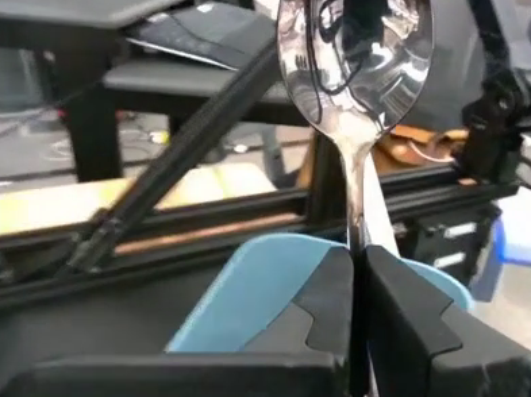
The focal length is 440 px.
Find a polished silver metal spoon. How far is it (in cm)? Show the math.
Location: (356, 16)
Endpoints: (291, 98), (416, 98)
Span in pixels = 416 - 291 = 125 px
Physical span ~ 3.1 cm
Depth = focal length * physical span / span in pixels = 440 * 3.1 / 125 = 10.9 cm
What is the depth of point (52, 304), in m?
0.312
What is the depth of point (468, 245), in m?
0.526
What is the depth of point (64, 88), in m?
0.614
